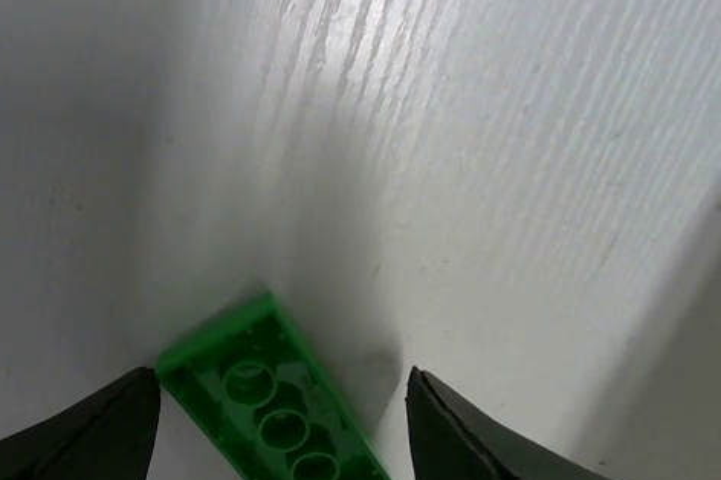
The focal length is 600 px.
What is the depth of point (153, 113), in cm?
12.2
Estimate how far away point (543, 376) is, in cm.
16.5
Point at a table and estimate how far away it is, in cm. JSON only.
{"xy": [535, 124], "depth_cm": 13.3}
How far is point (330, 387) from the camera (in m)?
0.147
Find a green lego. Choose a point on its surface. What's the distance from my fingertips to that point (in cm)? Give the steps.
Where the fingertips would meet: pixel (280, 381), depth: about 14.9 cm
Green lego: pixel (274, 451), depth: about 15.3 cm
Forward = object depth - fingertip depth = 15.3 - 14.9 = 0.4 cm
Right of the fingertips: about -0.2 cm
Down from the fingertips: about 1.8 cm
Straight-line distance = sqrt(forward^2 + right^2 + down^2) = sqrt(0.4^2 + (-0.2)^2 + 1.8^2) = 1.9 cm
